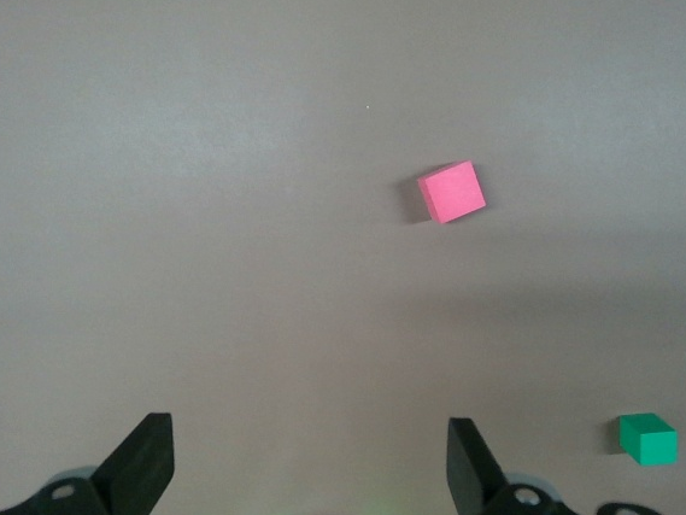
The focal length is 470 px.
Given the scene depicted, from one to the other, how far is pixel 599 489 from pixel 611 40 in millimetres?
639

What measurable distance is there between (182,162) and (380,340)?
36.7 cm

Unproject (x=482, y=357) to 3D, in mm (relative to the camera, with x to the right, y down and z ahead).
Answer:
(201, 144, 668)

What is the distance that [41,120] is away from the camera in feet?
2.033

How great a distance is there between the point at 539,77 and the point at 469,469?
600mm

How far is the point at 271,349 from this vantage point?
2.200 feet

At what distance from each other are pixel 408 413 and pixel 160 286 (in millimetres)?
402

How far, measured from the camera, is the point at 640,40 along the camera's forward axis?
0.592 meters

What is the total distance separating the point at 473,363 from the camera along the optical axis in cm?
67.0

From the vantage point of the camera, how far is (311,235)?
25.25 inches

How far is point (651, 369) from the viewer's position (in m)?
0.668

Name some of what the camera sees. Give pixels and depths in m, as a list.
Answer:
- green cube (650,438): 0.634 m
- red cube (453,192): 0.570 m

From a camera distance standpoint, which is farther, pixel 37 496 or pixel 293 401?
pixel 293 401

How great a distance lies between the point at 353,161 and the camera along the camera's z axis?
623 millimetres

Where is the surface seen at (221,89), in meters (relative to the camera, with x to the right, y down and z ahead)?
(-0.159, -0.218, 0.610)

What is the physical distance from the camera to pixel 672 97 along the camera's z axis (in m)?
0.603

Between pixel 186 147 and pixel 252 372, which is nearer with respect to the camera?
pixel 186 147
